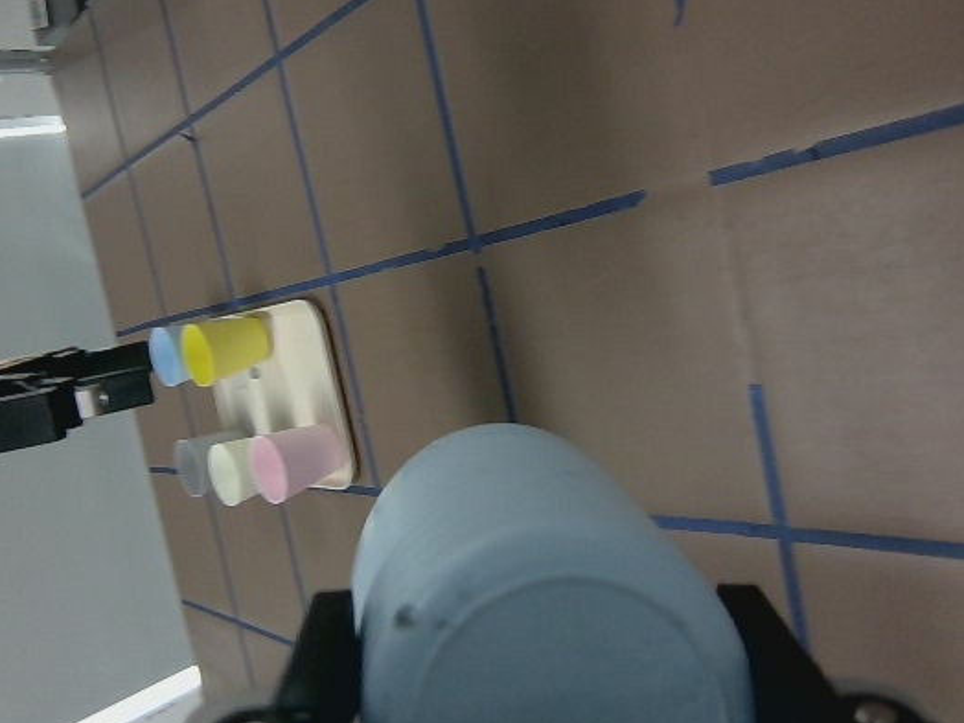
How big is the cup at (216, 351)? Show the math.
Actual size ~ 10.8 cm
Opposite edges: (182, 357), (271, 343)
Size in the image = sqrt((271 - 182)**2 + (357 - 343)**2) = 90 px
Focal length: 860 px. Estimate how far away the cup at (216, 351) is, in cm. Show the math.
Depth = focal length * actual size / size in the image = 860 * 10.8 / 90 = 103.2 cm
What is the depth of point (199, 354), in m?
1.002
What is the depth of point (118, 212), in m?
1.326
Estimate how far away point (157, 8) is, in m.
1.080
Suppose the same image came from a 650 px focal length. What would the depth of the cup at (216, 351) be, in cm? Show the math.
Depth = focal length * actual size / size in the image = 650 * 10.8 / 90 = 78.0 cm
